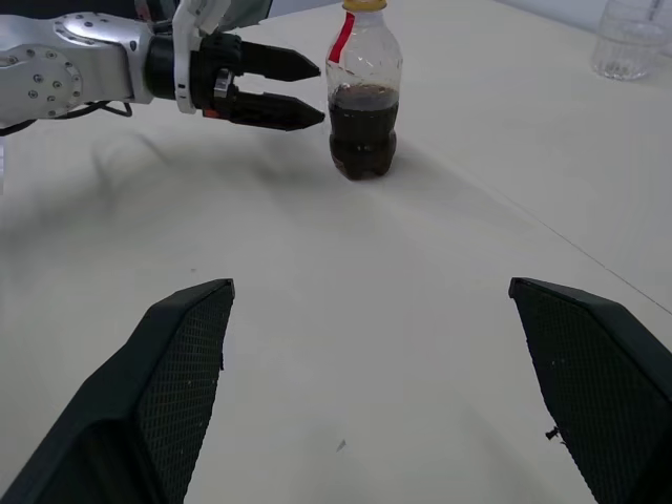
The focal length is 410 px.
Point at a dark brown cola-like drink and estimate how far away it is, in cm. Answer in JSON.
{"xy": [362, 110], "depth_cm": 32.7}
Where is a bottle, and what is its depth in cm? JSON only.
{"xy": [364, 53], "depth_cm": 30.9}
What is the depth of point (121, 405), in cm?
5.6
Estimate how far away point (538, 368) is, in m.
0.090
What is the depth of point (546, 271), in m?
0.287
